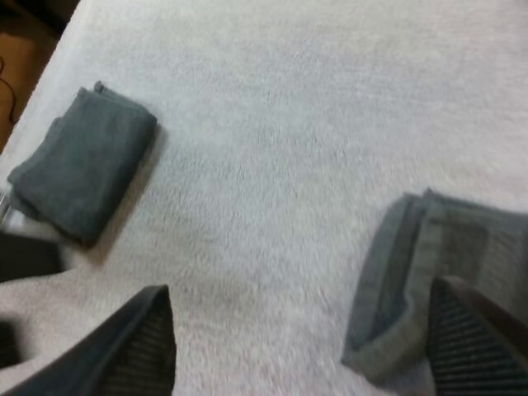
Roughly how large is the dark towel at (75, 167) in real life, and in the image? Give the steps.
Physical span: about 15.1 cm
Edges: (46, 220), (118, 94)
Span in the image = sqrt((118 - 46)^2 + (220 - 94)^2) = 145 px
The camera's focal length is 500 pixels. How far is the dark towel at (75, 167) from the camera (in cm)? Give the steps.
Distance = focal length * physical span / span in the image = 500 * 15.1 / 145 = 52.1 cm
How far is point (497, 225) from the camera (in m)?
0.341
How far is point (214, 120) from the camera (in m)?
0.480
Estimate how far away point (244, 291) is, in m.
0.415
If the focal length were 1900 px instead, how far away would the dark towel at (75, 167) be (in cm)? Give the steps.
Distance = focal length * physical span / span in the image = 1900 * 15.1 / 145 = 197.9 cm
